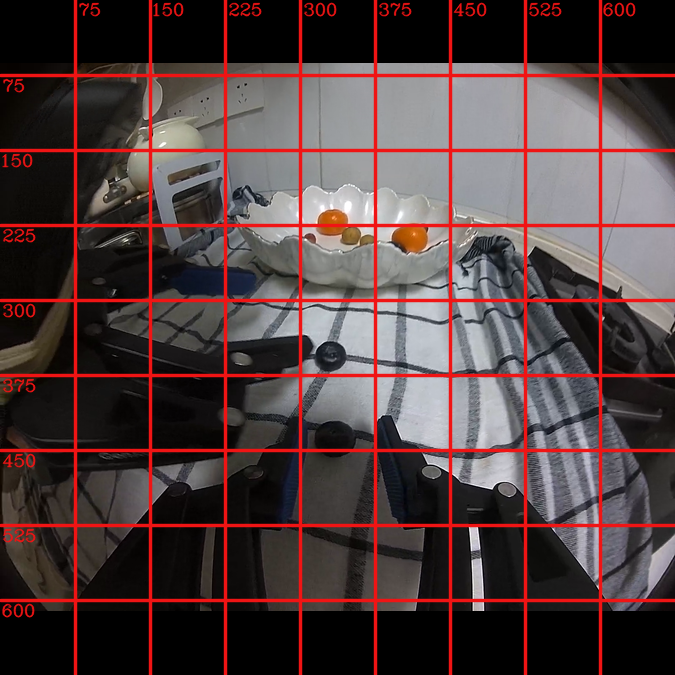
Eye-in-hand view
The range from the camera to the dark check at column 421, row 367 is 186 mm.
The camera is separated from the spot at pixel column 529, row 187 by 289 mm.
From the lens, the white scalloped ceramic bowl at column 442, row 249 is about 191 mm away.
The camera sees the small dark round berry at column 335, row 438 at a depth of 137 mm.
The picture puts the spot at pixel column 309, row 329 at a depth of 216 mm.
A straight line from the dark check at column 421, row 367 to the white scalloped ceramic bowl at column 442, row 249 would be 99 mm long.
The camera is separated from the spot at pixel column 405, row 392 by 171 mm.
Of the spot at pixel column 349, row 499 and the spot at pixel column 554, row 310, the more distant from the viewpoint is the spot at pixel column 554, row 310.
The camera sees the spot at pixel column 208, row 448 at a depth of 70 mm.
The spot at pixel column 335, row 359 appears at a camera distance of 180 mm.
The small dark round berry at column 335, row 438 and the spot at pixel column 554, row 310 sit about 221 mm from each other.
